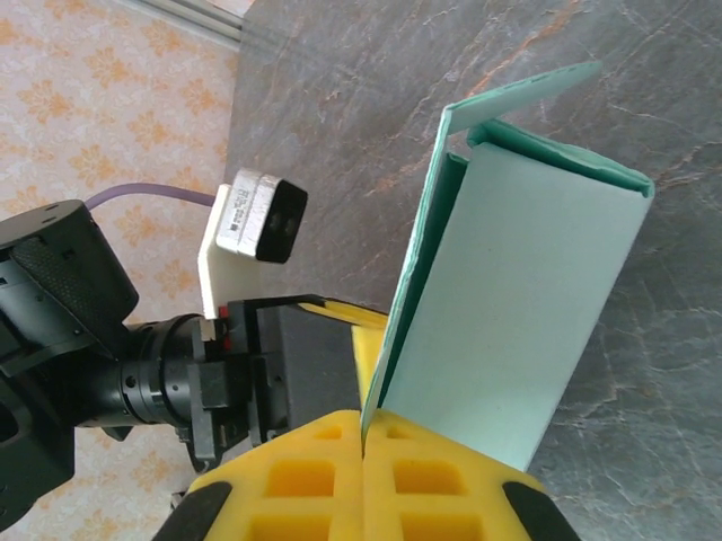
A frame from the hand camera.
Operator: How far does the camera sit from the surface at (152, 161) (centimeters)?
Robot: 64.1 cm
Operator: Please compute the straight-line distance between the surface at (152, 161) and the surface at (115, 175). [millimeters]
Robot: 55 mm
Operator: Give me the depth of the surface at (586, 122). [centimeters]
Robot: 19.3 cm
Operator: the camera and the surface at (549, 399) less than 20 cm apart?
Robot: yes
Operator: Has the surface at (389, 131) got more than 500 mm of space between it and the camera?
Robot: no
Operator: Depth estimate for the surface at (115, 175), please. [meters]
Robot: 0.612 m
